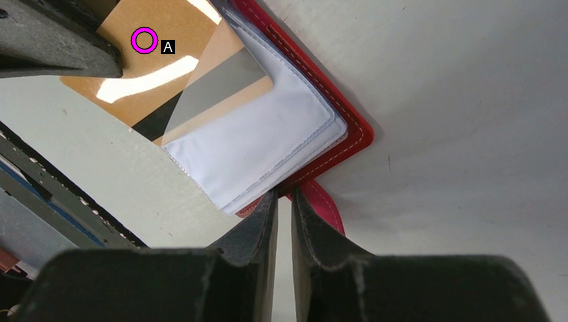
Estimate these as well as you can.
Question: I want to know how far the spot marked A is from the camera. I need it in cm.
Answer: about 10.8 cm

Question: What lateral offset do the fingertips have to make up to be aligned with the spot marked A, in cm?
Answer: 5.2 cm left

